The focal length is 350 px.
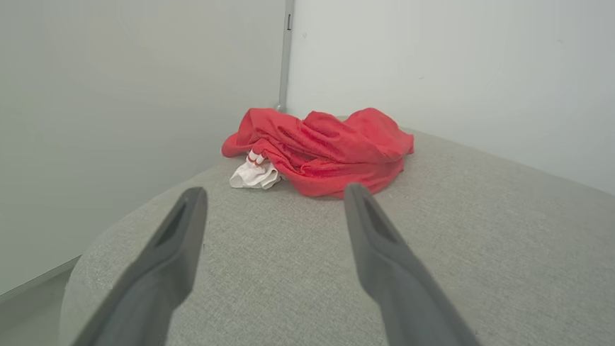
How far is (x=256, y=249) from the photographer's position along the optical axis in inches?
11.83

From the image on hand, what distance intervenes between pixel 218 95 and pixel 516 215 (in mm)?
607

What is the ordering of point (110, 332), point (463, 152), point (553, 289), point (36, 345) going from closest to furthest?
1. point (110, 332)
2. point (553, 289)
3. point (463, 152)
4. point (36, 345)

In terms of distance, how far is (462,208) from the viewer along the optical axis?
1.210 ft

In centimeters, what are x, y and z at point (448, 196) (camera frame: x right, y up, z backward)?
(15.3, -2.5, -38.7)

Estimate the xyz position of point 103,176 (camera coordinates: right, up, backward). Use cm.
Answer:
(-36.6, -0.7, -60.2)

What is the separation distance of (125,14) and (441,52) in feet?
1.916

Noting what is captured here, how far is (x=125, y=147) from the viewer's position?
2.023 ft

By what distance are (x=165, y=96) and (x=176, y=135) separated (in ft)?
0.289

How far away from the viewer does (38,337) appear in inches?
23.80

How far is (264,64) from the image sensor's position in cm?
84.6

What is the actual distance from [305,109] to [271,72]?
141 mm

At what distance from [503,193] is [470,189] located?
0.037 metres

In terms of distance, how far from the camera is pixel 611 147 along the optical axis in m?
0.595

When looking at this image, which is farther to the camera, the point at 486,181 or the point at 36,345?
the point at 36,345

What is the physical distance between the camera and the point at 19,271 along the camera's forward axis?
534mm

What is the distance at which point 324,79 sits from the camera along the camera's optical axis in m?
0.884

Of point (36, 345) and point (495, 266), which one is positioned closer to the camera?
point (495, 266)

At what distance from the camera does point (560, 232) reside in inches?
13.63

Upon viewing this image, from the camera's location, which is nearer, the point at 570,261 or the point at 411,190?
the point at 570,261

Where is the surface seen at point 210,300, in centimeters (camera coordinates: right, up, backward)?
(-7.4, -9.8, -26.2)

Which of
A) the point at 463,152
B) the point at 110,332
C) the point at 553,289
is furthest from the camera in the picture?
the point at 463,152

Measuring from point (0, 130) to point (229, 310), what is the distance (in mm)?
444
